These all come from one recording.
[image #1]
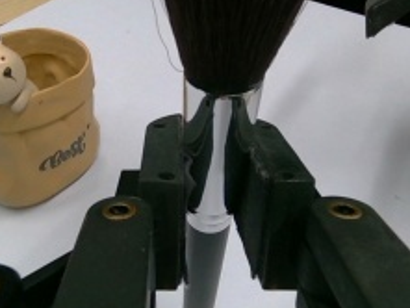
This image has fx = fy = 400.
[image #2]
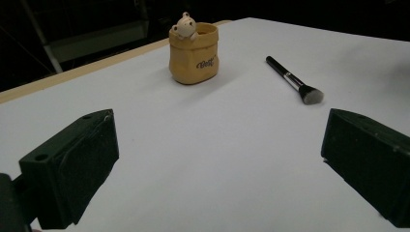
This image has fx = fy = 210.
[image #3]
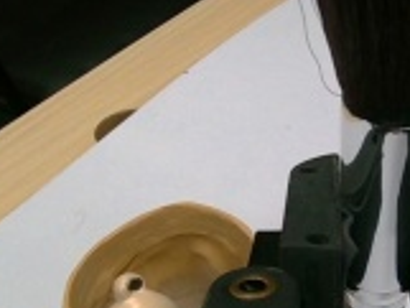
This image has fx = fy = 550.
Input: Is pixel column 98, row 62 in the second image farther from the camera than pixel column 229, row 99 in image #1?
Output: Yes.
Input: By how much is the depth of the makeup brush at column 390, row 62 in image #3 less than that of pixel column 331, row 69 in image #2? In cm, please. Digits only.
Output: 30
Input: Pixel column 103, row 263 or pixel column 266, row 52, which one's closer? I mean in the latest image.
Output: pixel column 103, row 263
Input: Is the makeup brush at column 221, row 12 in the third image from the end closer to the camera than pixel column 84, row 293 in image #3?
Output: Yes.
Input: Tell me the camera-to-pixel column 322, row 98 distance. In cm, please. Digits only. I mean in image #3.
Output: 42
